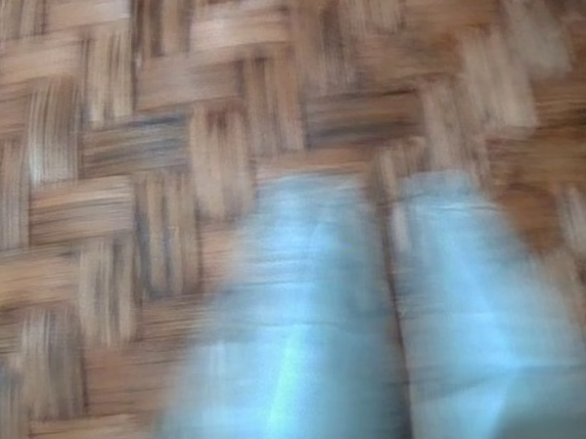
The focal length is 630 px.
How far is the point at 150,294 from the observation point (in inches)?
5.29

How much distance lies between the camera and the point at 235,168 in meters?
0.140

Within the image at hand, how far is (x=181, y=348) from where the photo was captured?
0.129 meters

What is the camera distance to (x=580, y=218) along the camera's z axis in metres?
0.128

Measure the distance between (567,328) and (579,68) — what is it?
0.198ft

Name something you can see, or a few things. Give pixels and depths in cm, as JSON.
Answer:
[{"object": "lid", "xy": [84, 145], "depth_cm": 14.7}]

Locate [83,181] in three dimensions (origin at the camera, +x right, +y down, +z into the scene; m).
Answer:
(-0.047, -0.009, 0.144)

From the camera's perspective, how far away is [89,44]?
6.19 inches

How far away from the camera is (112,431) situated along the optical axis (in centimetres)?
12.9

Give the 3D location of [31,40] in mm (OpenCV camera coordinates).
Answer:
(-66, -46, 162)

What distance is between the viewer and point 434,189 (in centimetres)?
13.0

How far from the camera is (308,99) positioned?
14.2 cm

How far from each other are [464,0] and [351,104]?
39 millimetres

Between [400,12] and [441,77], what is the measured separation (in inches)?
0.79

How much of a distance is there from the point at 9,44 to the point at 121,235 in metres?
0.064
